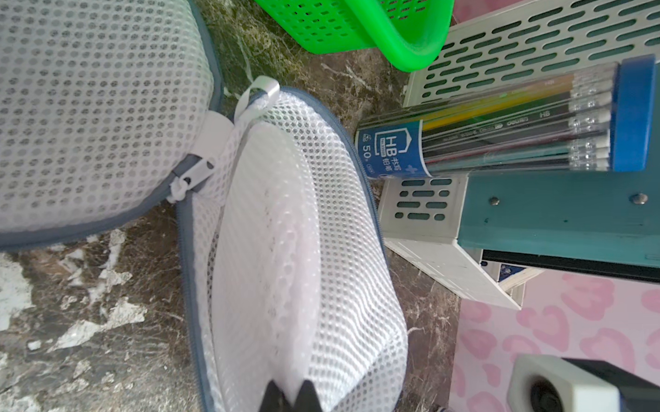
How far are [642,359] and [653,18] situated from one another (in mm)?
477

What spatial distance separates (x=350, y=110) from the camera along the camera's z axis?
327mm

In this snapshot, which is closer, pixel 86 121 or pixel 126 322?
pixel 86 121

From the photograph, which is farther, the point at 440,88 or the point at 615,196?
the point at 440,88

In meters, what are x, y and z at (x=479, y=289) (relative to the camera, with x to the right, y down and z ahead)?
(0.208, 0.113, 0.474)

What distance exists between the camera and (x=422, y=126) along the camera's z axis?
289 millimetres

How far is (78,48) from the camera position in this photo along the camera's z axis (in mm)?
133

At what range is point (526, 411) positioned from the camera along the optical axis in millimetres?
159

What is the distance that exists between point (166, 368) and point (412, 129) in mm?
263

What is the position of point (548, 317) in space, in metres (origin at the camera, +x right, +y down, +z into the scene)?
(0.382, 0.188, 0.604)

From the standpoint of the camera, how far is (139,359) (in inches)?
6.83

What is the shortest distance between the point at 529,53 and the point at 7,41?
40.7 cm

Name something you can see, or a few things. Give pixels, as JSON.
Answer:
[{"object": "laundry bag", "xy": [288, 255]}]

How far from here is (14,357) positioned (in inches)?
5.10

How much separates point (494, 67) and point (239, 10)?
27.1 centimetres

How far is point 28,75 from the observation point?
12.2cm

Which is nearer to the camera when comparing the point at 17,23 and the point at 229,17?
the point at 17,23

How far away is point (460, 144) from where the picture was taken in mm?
273
